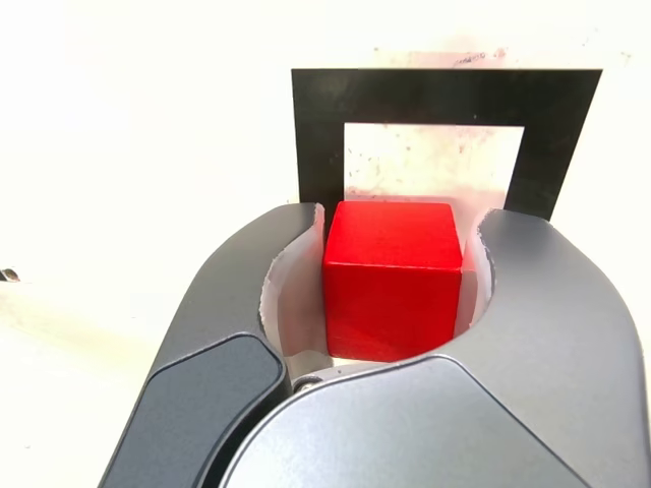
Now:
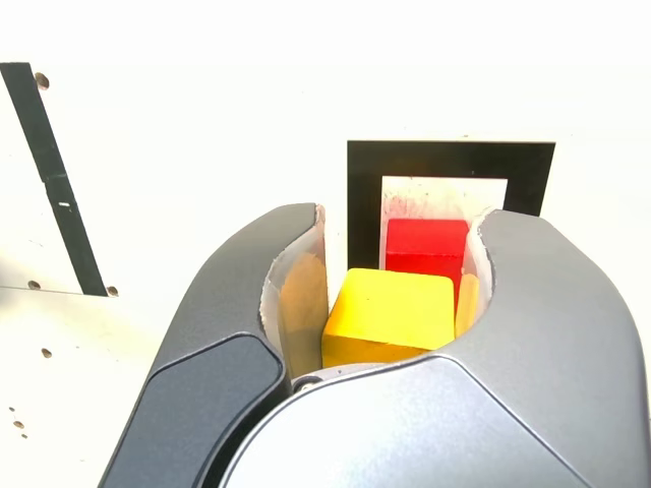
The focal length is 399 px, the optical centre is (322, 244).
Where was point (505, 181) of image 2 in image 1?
[520, 129]
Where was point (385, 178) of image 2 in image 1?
[348, 126]
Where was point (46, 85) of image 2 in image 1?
out of view
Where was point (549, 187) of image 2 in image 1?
[584, 138]
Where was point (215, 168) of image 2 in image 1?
[108, 115]
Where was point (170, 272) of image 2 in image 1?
[78, 254]
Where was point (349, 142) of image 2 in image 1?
[295, 72]
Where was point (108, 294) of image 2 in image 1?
[8, 280]
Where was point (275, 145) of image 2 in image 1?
[187, 80]
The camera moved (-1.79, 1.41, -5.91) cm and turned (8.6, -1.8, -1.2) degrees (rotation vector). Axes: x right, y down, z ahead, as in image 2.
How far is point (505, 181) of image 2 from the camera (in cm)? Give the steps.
In image 1: (520, 129)
Lens distortion: small
Without the rotation = (520, 129) rotated by (-8.6, 1.8, 1.2) degrees = (531, 195)
Parallax in x = 531 − 505 = 26 px
Pixels from centre = 531 − 322 = 209 px
Depth = (focal length × move right − pixels from centre × move ahead) ÷ parallax = (399 × (-1.79) − 209 × (-5.91)) ÷ 26 = (-714.21 − (-1235.19)) ÷ 26 = 520.98 ÷ 26 = 20.0 cm
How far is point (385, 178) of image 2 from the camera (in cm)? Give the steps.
In image 1: (348, 126)
Lens distortion: small
Without the rotation = (348, 126) rotated by (-8.6, 1.8, 1.2) degrees = (361, 189)
Parallax in x = 361 − 385 = -24 px
Pixels from centre = 361 − 322 = 39 px
Depth = (focal length × move right − pixels from centre × move ahead) ÷ parallax = (399 × (-1.79) − 39 × (-5.91)) ÷ (-24) = (-714.21 − (-230.49)) ÷ (-24) = -483.72 ÷ (-24) = 20.2 cm
